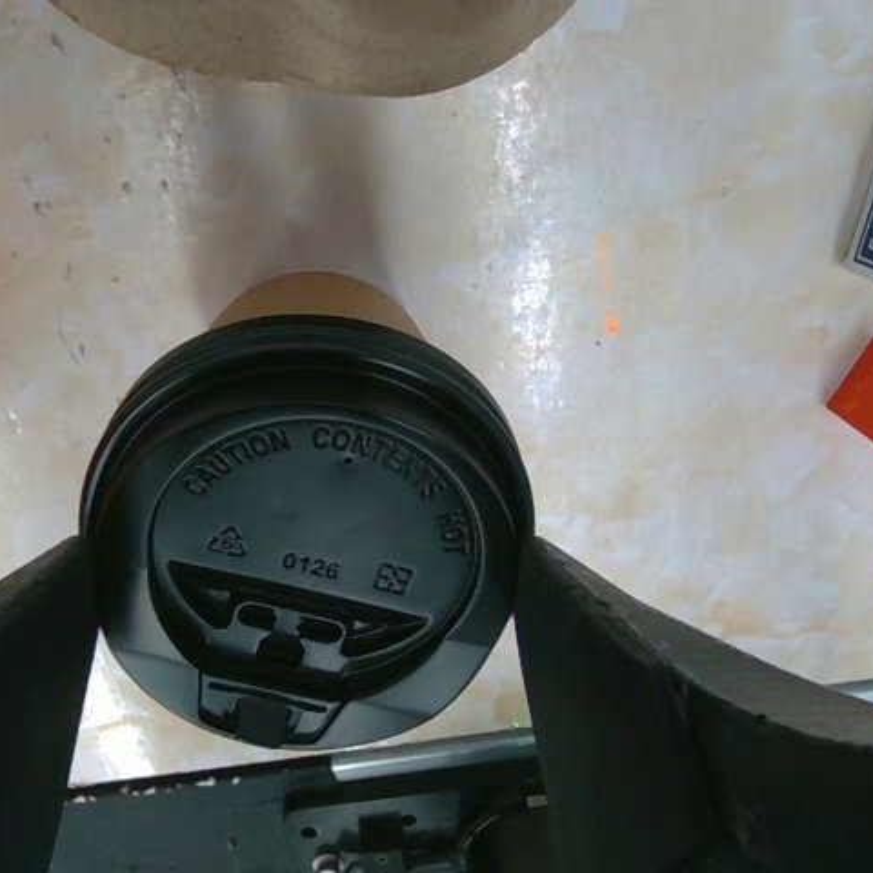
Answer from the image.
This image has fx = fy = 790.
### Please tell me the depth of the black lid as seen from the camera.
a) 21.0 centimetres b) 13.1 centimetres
b

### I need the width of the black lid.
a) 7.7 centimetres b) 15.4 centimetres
a

